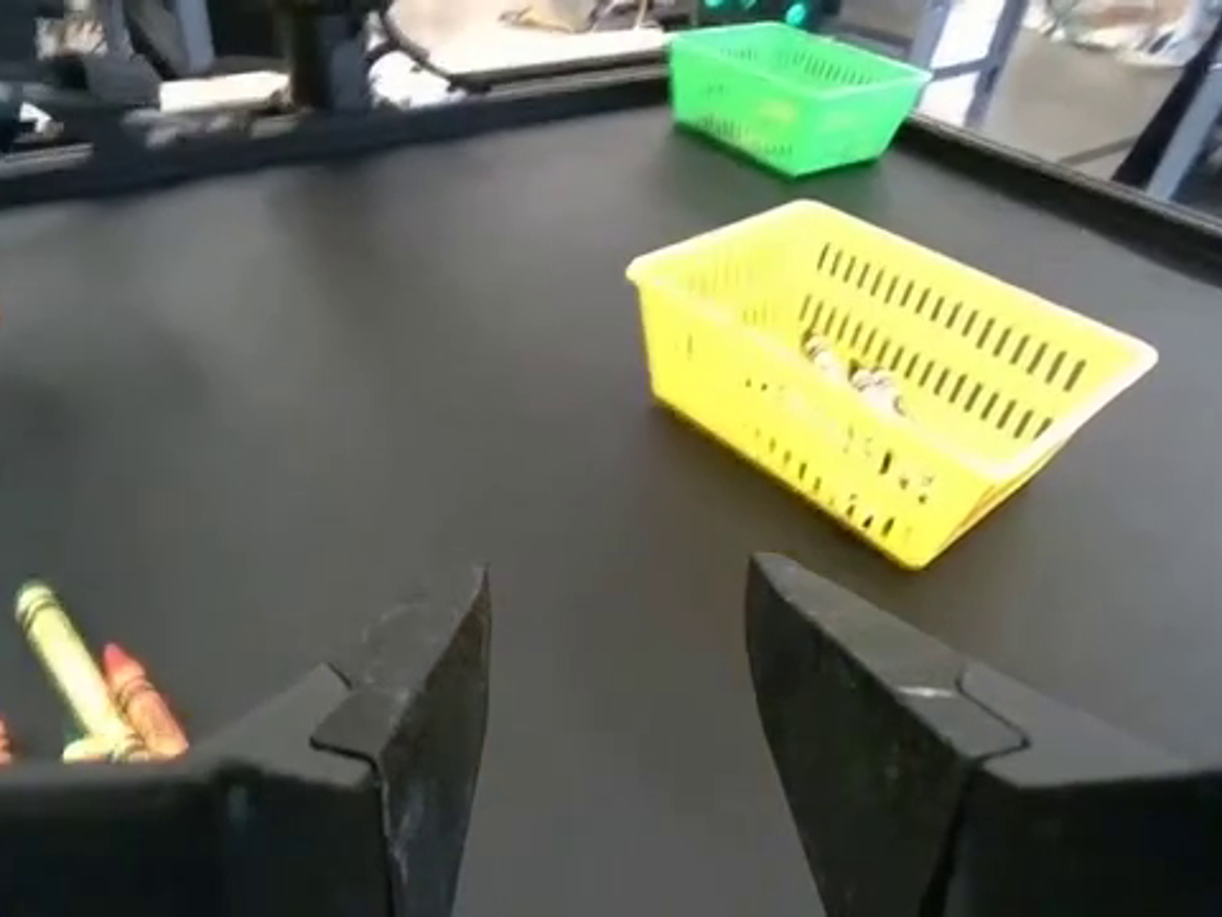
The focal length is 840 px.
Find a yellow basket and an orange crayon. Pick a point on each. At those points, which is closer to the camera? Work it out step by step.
Yellow basket: pixel (1006, 368), depth: about 31.8 cm
Orange crayon: pixel (148, 714), depth: about 21.6 cm
Comparison: 21.6 < 31.8
Closer: orange crayon
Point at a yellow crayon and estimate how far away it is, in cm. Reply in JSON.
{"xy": [52, 635], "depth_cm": 23.3}
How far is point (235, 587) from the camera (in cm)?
26.2
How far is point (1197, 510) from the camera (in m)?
0.31
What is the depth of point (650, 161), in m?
0.56
